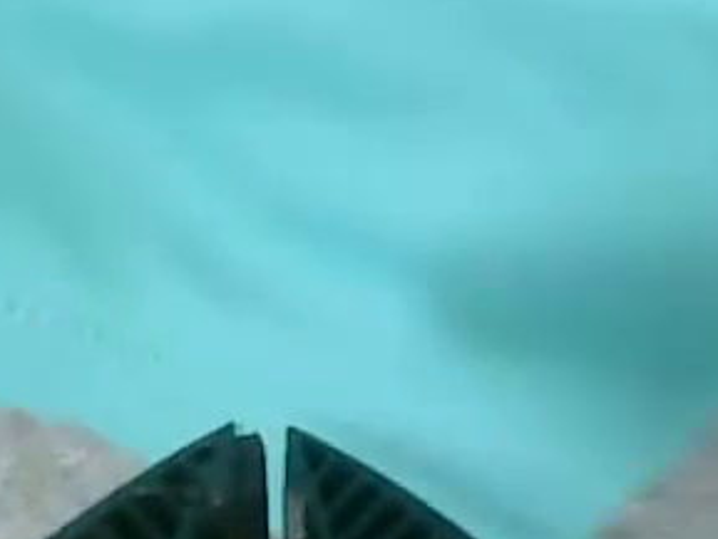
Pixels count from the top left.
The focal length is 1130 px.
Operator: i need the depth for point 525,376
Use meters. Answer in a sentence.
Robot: Seen from the camera, point 525,376 lies at a depth of 0.155 m.
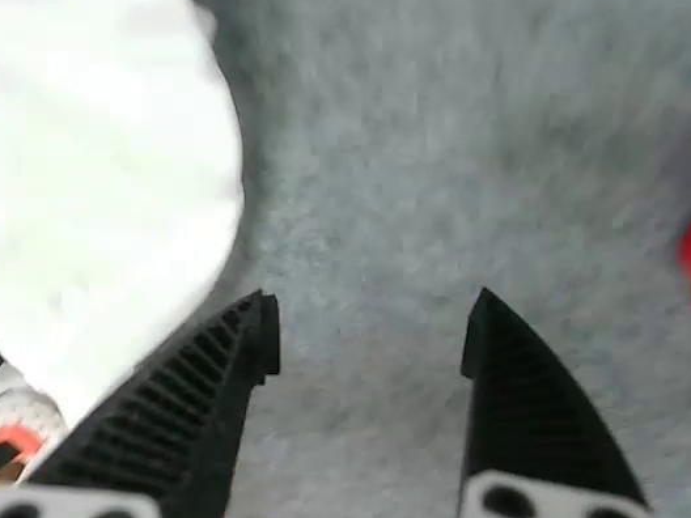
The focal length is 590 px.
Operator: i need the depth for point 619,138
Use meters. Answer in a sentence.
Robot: Seen from the camera, point 619,138 lies at a depth of 0.161 m.
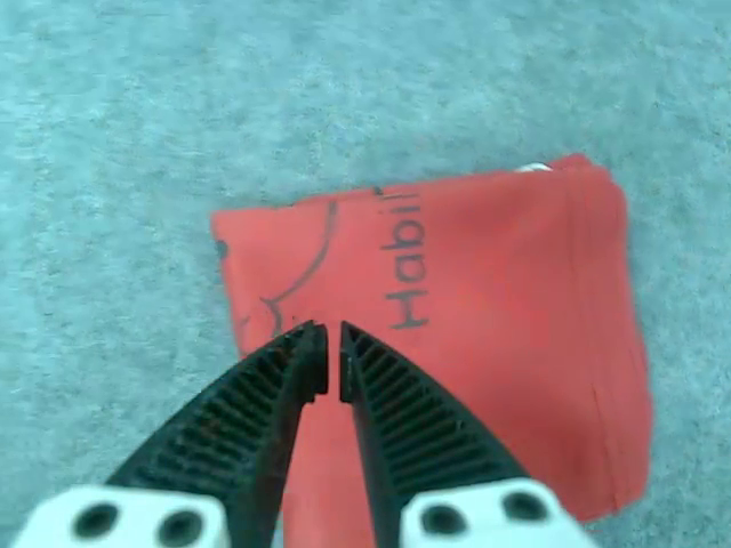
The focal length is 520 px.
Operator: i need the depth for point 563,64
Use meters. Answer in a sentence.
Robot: Seen from the camera, point 563,64 lies at a depth of 0.250 m.
